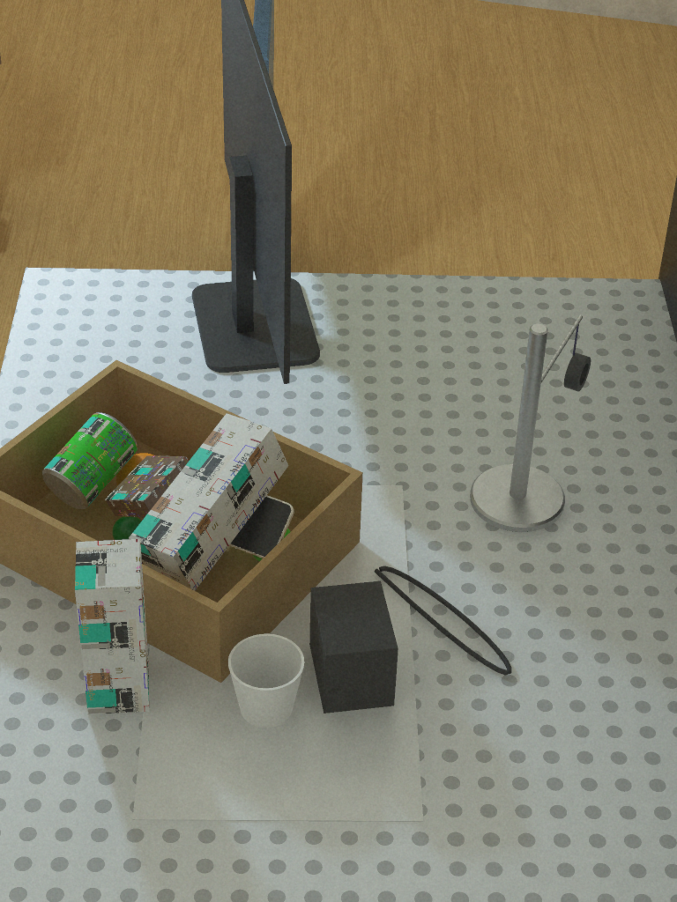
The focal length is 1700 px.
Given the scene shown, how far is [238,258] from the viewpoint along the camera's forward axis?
245.5 centimetres

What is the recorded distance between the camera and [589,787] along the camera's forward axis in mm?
1916

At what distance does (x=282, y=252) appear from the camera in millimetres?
2160

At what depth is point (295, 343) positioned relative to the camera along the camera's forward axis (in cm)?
252.3

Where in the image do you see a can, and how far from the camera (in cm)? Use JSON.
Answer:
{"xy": [90, 461], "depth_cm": 215.2}

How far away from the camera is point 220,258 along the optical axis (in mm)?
3918

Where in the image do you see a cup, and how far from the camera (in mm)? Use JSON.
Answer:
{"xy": [266, 671], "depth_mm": 1998}

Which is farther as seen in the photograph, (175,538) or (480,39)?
(480,39)

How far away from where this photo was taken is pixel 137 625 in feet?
6.19

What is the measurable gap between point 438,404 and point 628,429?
0.27 m

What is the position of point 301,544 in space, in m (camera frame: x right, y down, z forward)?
(-0.045, 0.114, 2.061)

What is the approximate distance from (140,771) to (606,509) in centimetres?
74.1

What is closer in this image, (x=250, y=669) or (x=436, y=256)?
(x=250, y=669)

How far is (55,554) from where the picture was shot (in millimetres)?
2077

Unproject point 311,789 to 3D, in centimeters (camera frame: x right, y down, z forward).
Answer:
(-3.0, 38.0, 190.2)

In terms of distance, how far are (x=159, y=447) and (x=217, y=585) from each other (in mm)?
274

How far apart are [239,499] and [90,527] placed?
26.4 centimetres

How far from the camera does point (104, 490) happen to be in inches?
89.46
